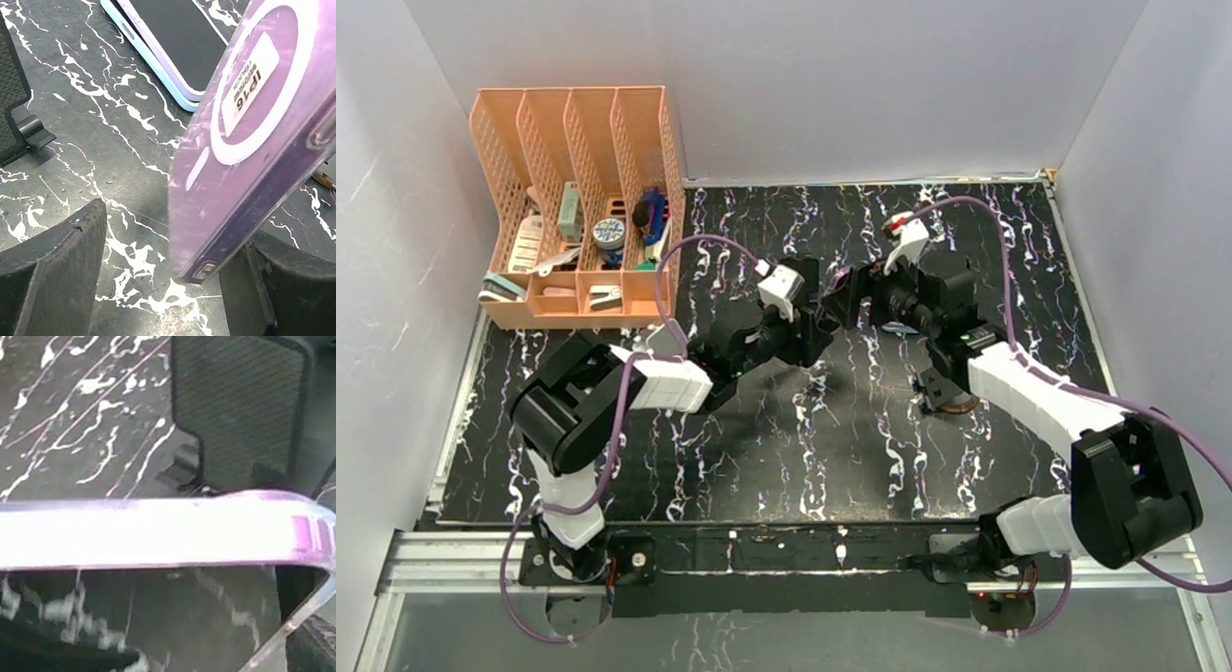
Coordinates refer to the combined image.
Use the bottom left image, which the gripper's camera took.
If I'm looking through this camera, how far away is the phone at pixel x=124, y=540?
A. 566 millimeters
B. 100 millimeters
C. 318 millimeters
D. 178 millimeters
B.
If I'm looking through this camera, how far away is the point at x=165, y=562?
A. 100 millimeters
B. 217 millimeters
A.
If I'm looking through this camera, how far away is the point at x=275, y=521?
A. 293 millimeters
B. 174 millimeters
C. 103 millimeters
C.
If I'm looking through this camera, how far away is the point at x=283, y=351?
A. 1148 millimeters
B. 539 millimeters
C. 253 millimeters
C.
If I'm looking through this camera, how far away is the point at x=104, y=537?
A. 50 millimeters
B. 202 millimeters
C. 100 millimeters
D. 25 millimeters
C.
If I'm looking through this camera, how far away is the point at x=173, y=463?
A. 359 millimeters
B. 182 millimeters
A.
